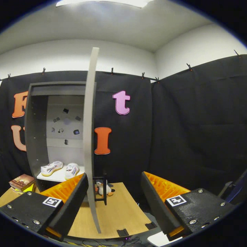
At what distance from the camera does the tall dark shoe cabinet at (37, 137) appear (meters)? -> around 0.533m
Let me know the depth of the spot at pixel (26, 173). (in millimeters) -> around 646mm
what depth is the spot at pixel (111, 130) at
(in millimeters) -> around 1036mm
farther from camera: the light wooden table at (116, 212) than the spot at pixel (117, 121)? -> nope
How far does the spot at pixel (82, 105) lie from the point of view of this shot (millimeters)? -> around 793mm
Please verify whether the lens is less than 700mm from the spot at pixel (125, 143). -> nope
